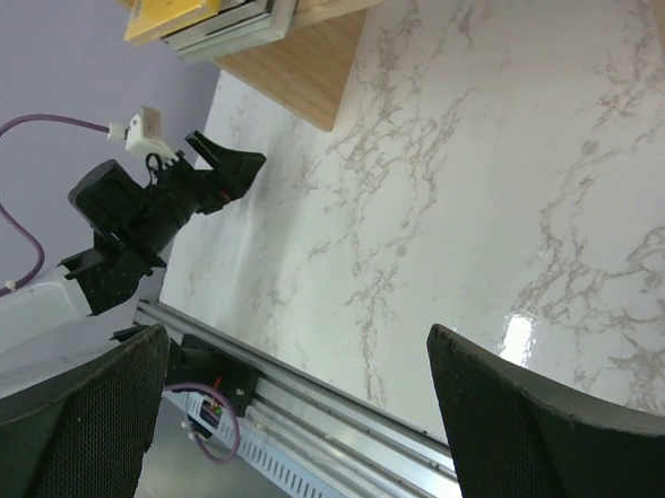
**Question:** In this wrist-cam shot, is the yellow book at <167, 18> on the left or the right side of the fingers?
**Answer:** Left

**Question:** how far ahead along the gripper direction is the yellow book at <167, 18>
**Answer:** 11.1 in

